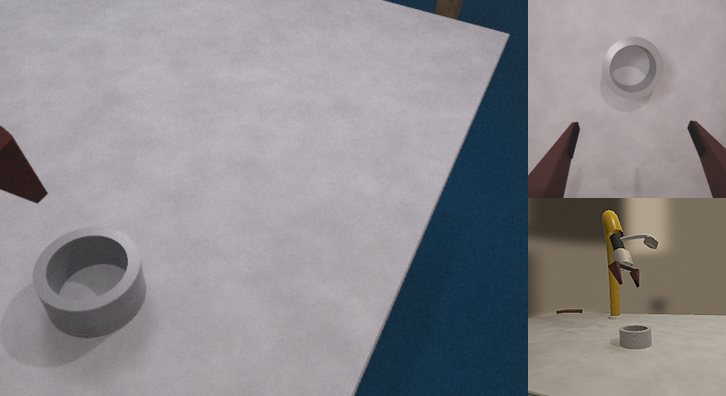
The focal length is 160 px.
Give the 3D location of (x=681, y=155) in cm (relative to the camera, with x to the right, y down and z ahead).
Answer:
(13.3, 13.8, 38.0)

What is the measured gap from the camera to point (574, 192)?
38.4 centimetres

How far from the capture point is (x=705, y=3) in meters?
0.27

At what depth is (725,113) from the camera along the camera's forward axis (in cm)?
35.2

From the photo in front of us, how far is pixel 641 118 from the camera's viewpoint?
335 mm

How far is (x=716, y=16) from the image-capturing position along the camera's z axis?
282 millimetres

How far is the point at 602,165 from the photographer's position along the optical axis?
36.5cm

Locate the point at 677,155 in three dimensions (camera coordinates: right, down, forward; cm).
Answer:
(12.1, 13.6, 37.8)

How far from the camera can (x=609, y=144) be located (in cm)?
34.8

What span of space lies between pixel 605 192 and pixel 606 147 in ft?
0.45

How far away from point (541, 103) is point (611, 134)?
0.512 feet

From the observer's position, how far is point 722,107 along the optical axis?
0.35 m

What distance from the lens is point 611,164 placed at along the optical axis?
14.44 inches

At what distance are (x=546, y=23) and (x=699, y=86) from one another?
0.31 m

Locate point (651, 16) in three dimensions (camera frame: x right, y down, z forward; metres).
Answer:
(0.042, -0.143, 0.271)

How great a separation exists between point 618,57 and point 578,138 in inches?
7.51
